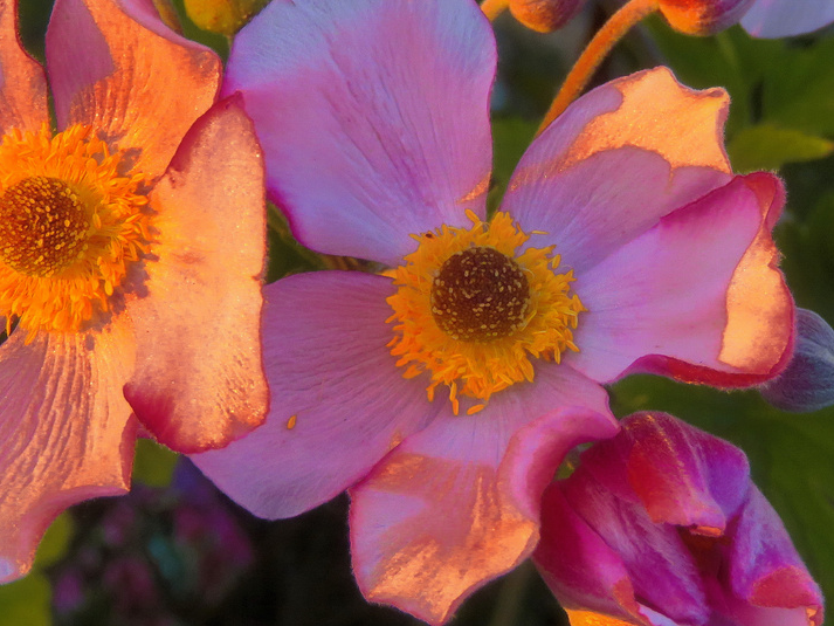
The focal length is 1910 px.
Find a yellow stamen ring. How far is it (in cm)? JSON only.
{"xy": [54, 227], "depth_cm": 17.0}
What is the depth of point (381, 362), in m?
0.17
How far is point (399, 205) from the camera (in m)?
0.17
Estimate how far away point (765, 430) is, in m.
0.20
